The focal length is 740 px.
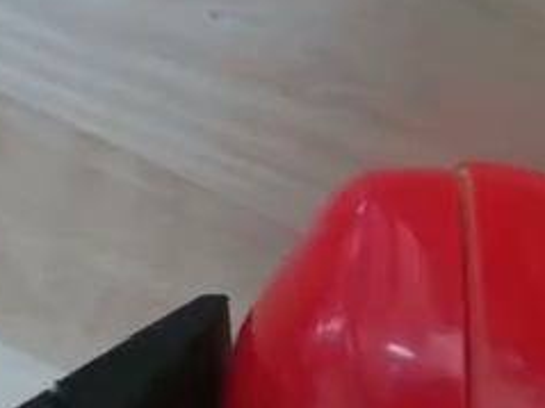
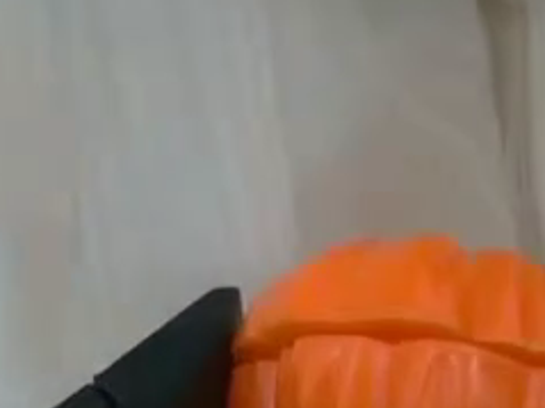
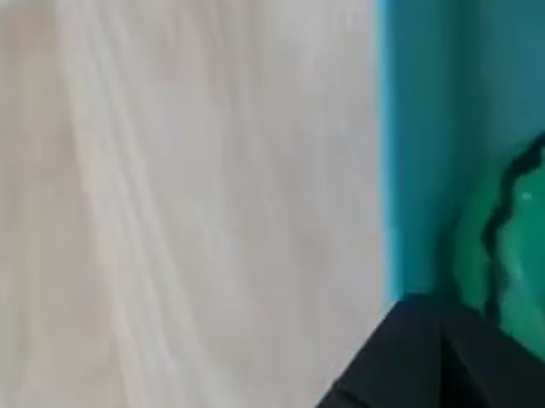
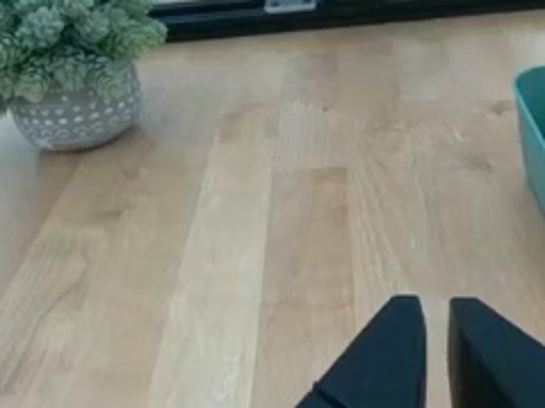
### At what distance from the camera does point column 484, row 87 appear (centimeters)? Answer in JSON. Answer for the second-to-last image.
{"result_cm": 17.9}

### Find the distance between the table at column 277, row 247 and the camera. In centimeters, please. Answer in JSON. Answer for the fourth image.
{"result_cm": 42.5}

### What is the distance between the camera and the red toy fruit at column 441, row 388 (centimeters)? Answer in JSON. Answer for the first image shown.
{"result_cm": 7.8}

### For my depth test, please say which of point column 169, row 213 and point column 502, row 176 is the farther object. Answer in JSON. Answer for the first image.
{"result": "point column 169, row 213"}

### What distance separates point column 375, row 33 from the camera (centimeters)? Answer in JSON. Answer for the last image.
{"result_cm": 69.8}

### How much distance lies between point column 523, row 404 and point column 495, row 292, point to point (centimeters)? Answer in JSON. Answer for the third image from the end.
{"result_cm": 1.4}

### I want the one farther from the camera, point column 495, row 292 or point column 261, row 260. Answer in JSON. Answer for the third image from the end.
{"result": "point column 261, row 260"}

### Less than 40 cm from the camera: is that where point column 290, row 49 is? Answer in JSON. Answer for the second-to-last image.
{"result": true}

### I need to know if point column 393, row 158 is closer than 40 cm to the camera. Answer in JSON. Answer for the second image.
{"result": true}

